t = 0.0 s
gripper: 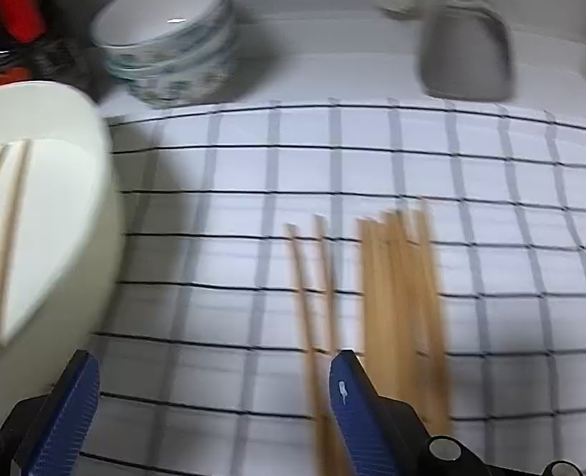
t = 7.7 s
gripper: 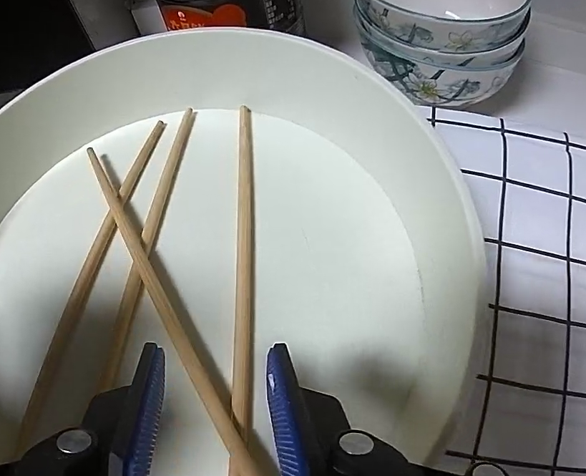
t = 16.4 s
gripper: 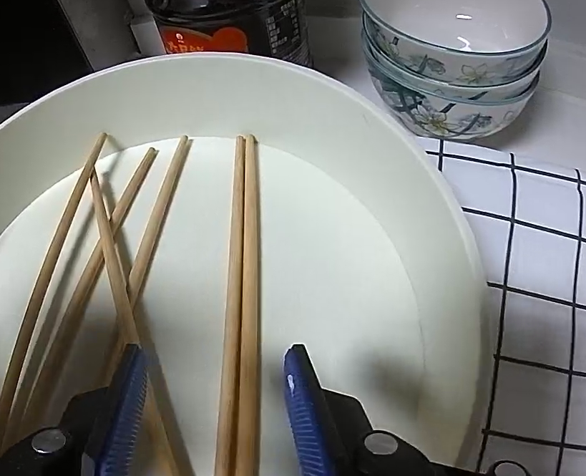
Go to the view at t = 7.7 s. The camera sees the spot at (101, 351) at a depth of 7.7 inches.
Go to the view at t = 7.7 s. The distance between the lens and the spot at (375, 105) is 7.9 inches.
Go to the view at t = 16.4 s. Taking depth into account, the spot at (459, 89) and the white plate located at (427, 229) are 3.6 inches apart.
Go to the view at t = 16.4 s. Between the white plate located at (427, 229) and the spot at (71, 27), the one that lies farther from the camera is the spot at (71, 27).
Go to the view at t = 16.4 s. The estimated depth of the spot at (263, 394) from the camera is 7.2 inches.
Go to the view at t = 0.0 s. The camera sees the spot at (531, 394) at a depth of 8.9 inches.
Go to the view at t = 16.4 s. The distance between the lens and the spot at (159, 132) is 10.2 inches.
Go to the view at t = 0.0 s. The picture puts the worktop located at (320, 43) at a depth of 16.7 inches.
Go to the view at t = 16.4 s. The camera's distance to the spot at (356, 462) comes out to 2.9 inches.
